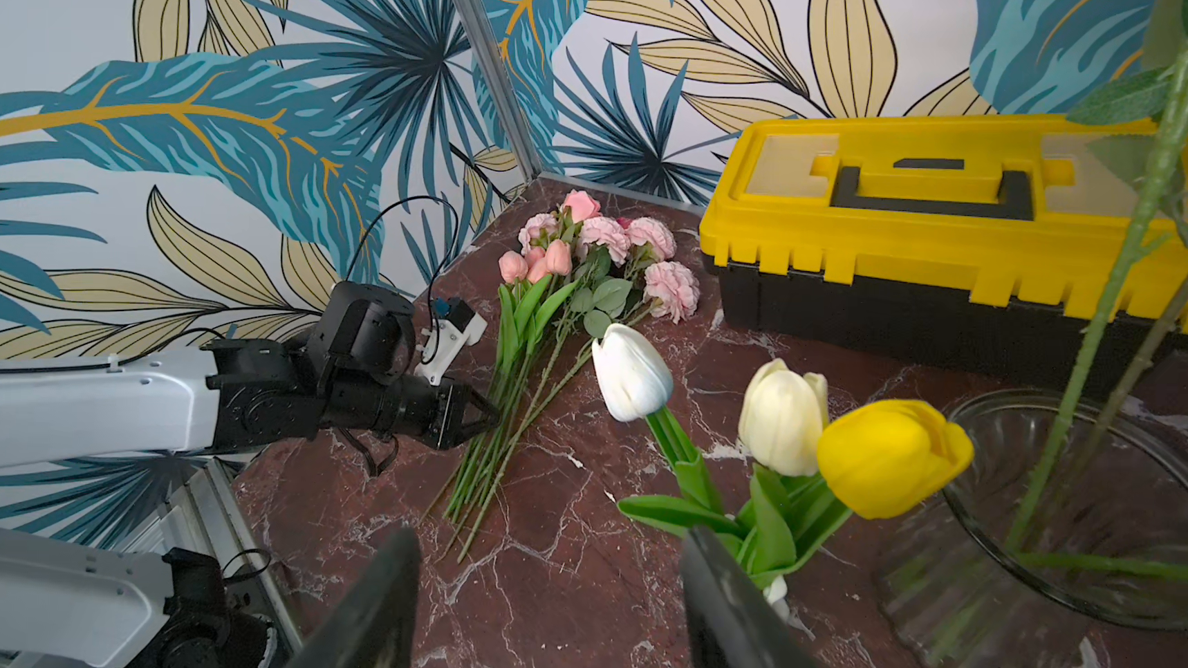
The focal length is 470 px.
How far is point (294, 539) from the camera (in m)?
0.58
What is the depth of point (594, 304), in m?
0.61
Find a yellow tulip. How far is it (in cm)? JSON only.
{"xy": [892, 452], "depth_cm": 15.5}
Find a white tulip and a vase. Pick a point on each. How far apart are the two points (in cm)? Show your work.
White tulip: pixel (634, 374), depth: about 22.0 cm
Vase: pixel (989, 619), depth: about 26.9 cm
Difference in the image plane: about 25.7 cm
Depth difference = 26.9 - 22.0 = 4.9 cm
Total distance = sqrt(difference in the image plane^2 + depth difference^2) = sqrt(25.7^2 + 4.9^2) = 26.2 cm
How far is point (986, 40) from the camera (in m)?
0.42
